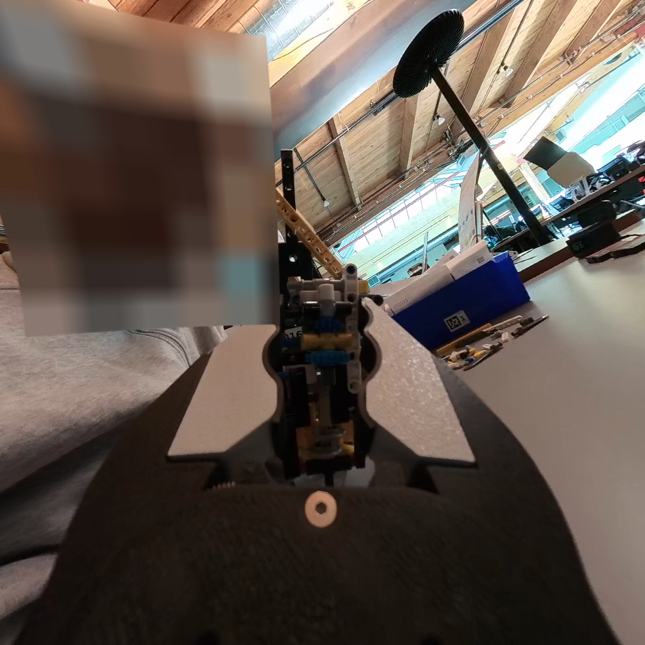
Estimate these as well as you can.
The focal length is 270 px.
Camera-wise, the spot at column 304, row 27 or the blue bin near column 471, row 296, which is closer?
blue bin near column 471, row 296
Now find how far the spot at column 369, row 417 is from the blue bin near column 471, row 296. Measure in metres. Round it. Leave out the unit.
0.5
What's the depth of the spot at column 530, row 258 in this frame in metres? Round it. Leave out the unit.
0.9
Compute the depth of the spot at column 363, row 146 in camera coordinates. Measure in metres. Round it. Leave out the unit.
4.7
